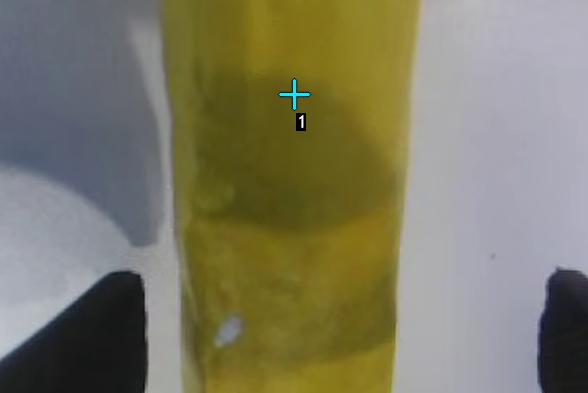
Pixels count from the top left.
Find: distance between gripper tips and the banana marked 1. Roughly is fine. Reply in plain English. About 5 centimetres from the banana marked 1.
